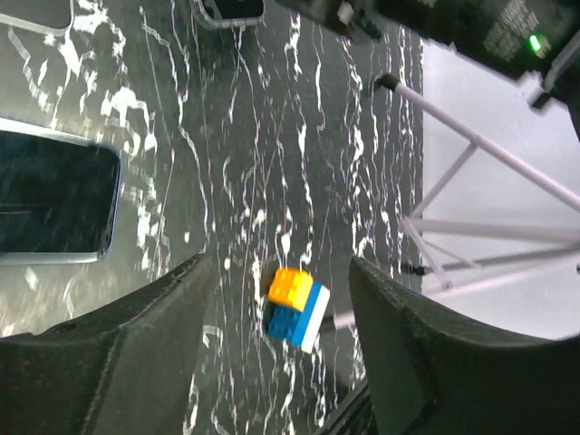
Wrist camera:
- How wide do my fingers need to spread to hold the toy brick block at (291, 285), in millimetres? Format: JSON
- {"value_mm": 37}
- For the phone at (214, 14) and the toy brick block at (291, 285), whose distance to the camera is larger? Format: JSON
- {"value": "toy brick block"}
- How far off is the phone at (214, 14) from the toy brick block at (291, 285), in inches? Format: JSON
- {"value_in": 9.3}
